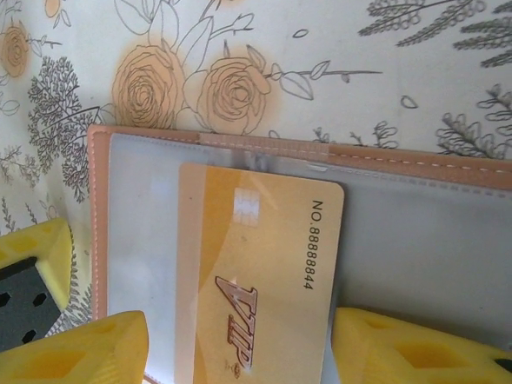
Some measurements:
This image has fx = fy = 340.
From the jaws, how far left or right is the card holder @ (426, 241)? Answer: Right 44 millimeters.
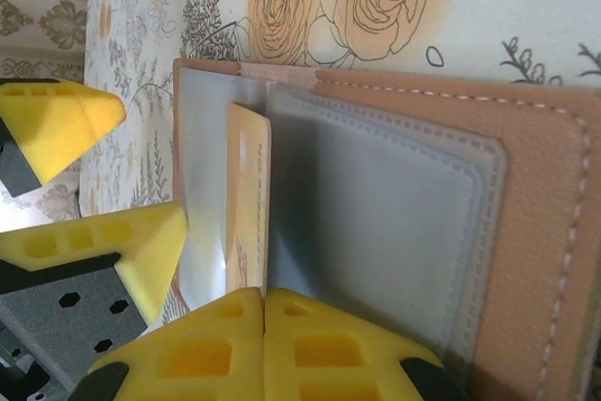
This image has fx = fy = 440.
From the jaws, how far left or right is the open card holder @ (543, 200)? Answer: Right 35 millimeters.
